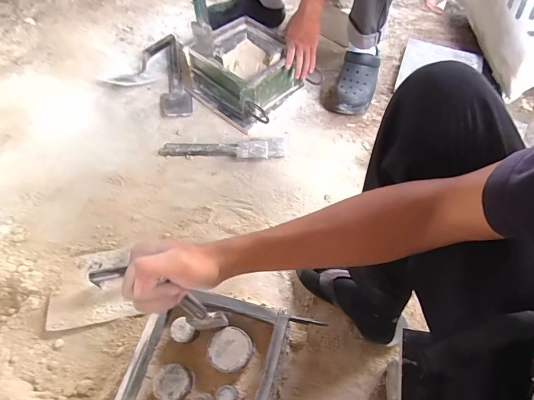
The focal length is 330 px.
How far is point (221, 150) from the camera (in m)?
0.871
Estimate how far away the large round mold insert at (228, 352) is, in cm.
58.5
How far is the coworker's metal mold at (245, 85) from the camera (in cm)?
91.4
